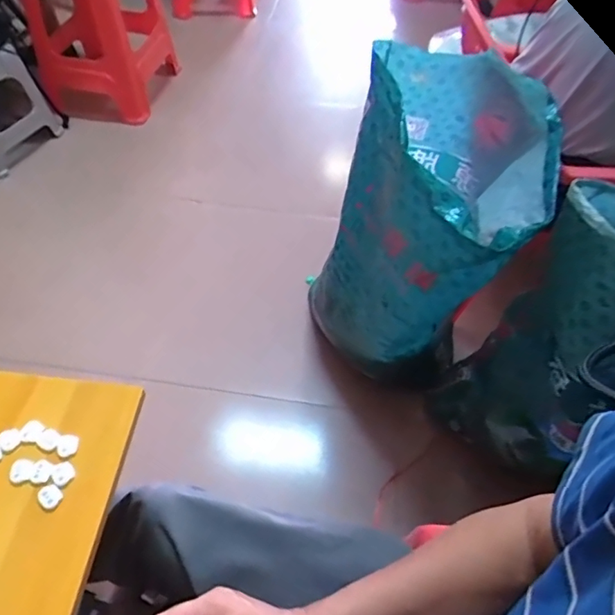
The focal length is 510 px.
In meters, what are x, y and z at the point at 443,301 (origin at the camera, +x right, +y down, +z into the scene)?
(0.203, -0.009, 0.764)

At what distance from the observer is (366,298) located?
35.15 inches

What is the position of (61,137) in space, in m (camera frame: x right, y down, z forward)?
(-0.788, -0.546, 1.632)

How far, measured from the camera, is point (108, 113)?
5.562 ft

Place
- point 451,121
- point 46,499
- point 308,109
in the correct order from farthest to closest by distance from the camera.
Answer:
point 308,109
point 451,121
point 46,499

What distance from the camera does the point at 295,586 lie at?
20.88 inches

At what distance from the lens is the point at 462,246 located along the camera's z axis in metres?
0.657

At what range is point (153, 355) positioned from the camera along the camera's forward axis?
113.3 centimetres

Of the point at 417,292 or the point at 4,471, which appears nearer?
the point at 4,471

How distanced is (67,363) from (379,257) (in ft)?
2.561

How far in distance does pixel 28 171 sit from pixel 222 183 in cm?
61.5

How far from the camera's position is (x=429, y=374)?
1.127 meters

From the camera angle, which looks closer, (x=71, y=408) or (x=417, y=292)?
(x=71, y=408)

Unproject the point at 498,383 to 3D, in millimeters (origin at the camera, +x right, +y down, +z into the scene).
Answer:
(334, 133, 896)

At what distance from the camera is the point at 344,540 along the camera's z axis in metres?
0.534

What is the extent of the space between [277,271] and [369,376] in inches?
14.97

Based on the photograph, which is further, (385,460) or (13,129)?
(13,129)

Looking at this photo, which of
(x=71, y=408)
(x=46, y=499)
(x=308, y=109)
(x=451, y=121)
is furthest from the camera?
(x=308, y=109)

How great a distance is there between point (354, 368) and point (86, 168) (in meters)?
1.174

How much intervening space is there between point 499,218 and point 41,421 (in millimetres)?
638

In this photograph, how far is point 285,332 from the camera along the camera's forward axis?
44.75 inches

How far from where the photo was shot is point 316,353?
1133 millimetres

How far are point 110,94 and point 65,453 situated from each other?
1.472 meters
